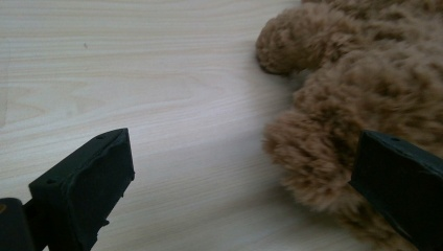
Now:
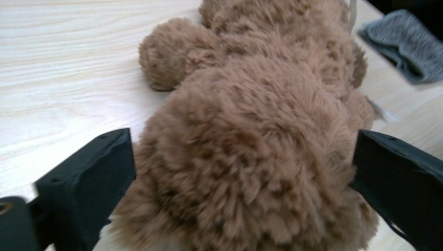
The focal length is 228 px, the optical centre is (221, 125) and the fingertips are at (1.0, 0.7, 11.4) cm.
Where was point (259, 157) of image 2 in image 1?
out of view
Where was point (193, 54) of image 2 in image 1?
[336, 38]
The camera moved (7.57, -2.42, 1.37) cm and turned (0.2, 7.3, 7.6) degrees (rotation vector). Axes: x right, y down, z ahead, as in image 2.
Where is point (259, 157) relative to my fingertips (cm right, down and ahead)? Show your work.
Match in image 1: out of view, so can't triangulate
Estimated depth ≈ 8.7 cm
Right of the camera = (x − centre x) × depth / focal length = (259 − 221) × 8.7 / 228 = 1.4 cm
Down from the camera = (y − centre y) × depth / focal length = (157 − 125) × 8.7 / 228 = 1.2 cm
Offset = (right, down, depth) − fingertips = (1.4, 1.2, 8.7) − (1.0, 0.7, 11.4) = (0.4, 0.5, -2.7) cm
If I closed now, would that point be between the fingertips? maybe
